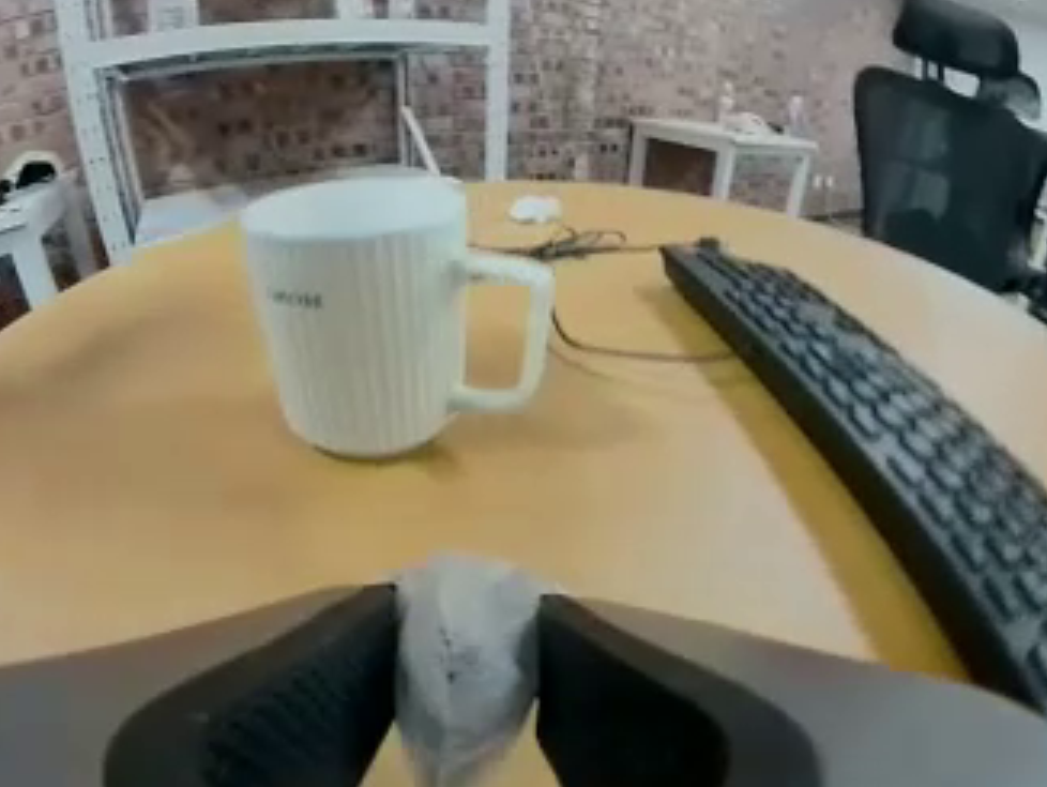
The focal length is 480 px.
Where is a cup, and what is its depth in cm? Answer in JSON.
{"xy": [361, 268], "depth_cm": 16.0}
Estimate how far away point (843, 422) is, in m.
0.184
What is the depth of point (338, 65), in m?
1.382
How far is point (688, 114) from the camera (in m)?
2.142
